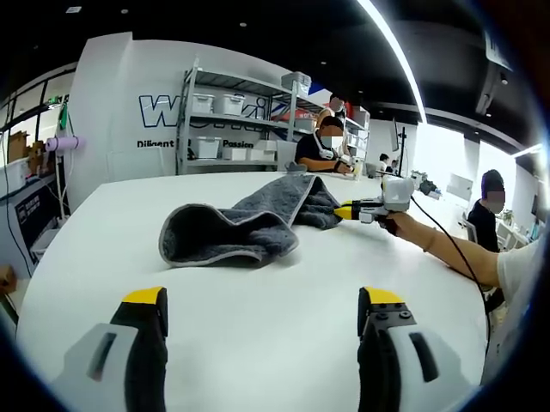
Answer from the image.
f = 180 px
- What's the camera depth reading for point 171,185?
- 0.66m
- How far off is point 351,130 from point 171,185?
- 5.60m
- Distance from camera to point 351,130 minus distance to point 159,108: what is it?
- 2.88m
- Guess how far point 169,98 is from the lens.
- 2.03m
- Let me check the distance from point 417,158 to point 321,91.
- 3.91m
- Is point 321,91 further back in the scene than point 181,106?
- yes
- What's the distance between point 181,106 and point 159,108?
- 0.35m
